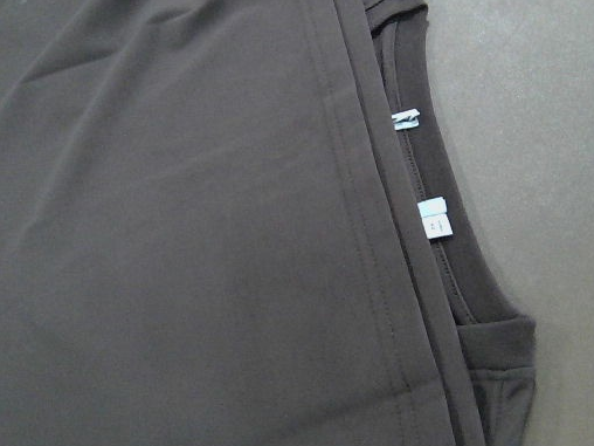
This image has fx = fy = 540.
Q: depth from camera for the surface at [313, 19]
A) 149 millimetres B) 640 millimetres C) 309 millimetres
A: C
Q: For this image, determine the depth of the surface at [511, 182].
A) 233 millimetres B) 392 millimetres
A: A
Q: How much distance lies between the surface at [47, 395] and the surface at [98, 95], point to point?
A) 185 millimetres B) 52 millimetres C) 98 millimetres D) 349 millimetres
A: A
